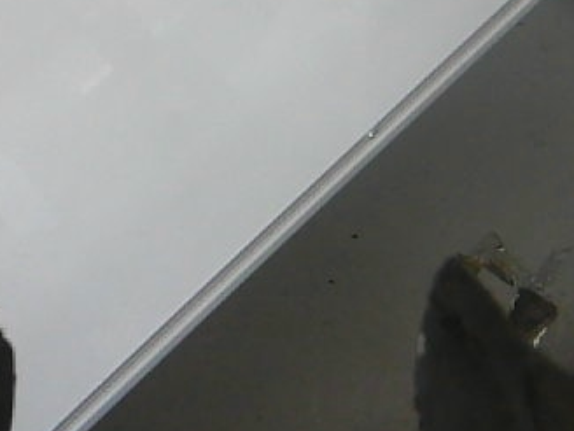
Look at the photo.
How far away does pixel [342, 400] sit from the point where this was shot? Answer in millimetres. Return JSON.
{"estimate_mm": 1043}
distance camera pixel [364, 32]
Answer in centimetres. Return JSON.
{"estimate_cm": 42.2}
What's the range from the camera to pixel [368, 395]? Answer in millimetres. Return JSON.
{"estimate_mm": 1045}
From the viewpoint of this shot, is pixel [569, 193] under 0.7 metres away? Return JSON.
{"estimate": false}
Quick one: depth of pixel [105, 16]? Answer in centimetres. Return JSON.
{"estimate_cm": 32.6}
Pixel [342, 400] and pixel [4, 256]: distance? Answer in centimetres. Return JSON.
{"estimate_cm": 74.1}
